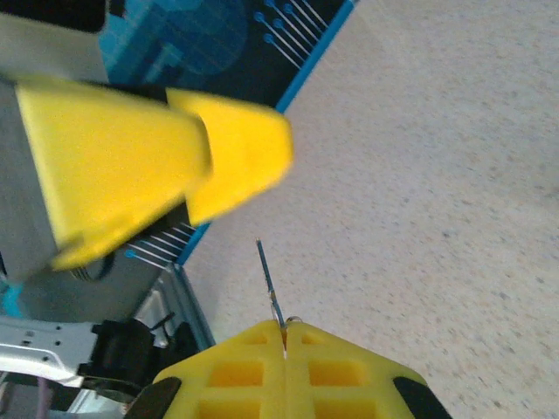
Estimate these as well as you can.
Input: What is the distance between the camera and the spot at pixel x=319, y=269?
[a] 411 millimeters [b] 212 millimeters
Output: a
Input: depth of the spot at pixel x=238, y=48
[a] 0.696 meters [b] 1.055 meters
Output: a
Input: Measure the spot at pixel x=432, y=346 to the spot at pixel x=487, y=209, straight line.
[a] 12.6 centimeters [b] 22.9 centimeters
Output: a
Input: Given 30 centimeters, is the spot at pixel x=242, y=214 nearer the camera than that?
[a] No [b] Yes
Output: a
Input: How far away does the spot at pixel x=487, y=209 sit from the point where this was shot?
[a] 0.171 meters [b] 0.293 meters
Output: b
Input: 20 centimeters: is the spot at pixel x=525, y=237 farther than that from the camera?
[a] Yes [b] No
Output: a
